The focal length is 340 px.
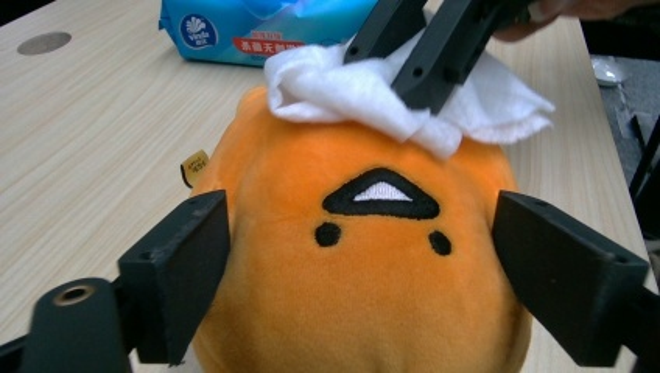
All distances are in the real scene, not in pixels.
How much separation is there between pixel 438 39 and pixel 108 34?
1.251ft

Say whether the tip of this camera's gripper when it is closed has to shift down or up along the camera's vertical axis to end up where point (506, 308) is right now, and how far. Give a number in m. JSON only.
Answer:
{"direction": "down", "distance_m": 0.022}

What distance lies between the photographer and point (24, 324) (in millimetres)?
157

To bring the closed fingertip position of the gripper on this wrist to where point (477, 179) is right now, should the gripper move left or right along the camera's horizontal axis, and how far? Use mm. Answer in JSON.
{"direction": "right", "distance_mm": 38}

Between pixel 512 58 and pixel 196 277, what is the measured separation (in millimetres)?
320

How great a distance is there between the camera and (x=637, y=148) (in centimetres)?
105.4

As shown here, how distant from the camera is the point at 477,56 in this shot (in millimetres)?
107

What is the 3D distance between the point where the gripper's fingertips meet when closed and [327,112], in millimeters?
32

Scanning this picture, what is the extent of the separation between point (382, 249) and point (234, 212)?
0.04m

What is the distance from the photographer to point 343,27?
24.6 cm

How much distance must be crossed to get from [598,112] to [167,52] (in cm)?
36.7

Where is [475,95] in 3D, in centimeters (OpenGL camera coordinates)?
(5.3, 3.2, -12.0)

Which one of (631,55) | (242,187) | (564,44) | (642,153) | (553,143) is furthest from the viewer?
(631,55)

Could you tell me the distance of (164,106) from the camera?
26.5 centimetres

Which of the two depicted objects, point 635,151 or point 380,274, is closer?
point 380,274

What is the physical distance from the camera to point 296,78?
0.344ft

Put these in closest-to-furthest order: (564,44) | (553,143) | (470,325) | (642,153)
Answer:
(470,325), (553,143), (564,44), (642,153)

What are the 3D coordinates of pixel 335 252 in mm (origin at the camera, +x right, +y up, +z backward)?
(2, -15, -76)

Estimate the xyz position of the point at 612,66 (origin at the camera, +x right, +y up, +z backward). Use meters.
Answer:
(1.083, 0.458, -1.274)

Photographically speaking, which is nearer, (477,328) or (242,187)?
(477,328)

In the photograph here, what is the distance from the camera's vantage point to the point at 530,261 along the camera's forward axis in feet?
0.25

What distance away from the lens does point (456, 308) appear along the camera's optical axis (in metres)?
0.07

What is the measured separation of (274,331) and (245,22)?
0.820 feet

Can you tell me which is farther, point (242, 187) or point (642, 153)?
point (642, 153)

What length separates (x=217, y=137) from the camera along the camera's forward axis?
0.781 ft

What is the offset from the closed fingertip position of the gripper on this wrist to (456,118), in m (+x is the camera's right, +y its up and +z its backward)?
(0.033, 0.030, -0.003)

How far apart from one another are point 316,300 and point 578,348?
0.171 ft
